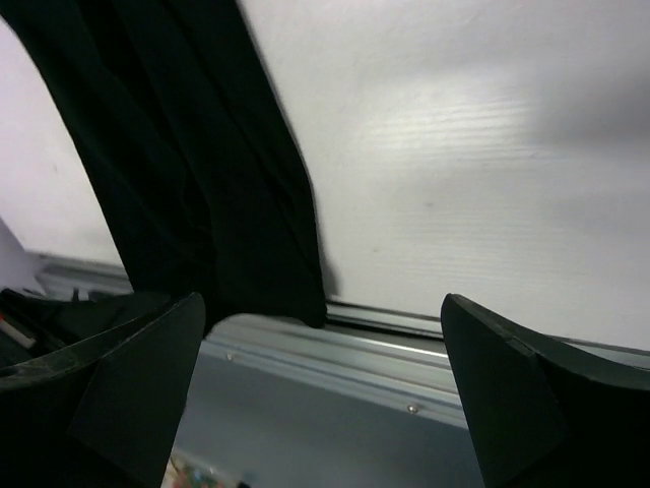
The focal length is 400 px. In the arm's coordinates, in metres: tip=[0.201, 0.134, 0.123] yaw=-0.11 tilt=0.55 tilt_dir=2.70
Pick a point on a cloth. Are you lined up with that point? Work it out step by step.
Cloth: at (158, 86)
Where the gripper would land: (422, 160)
Gap right in the picture ≈ -0.196 m
Gap up in the picture ≈ 0.011 m
Picture right, in the arm's axes = (cos(yaw), sin(yaw)) = (cos(-0.11), sin(-0.11)) = (0.994, -0.110)
Picture up, in the arm's axes = (-sin(yaw), cos(yaw)) = (0.110, 0.994)
Move = gap right * picture right + gap up * picture up = -0.196 * (0.994, -0.110) + 0.011 * (0.110, 0.994) = (-0.194, 0.032) m
Target = tip + move = (0.201, 0.134) + (-0.194, 0.032) = (0.007, 0.166) m
Length of the move = sqrt((-0.194)^2 + 0.032^2) = 0.197 m
Lined up (within 0.02 m)? 0.197 >= 0.02, so no
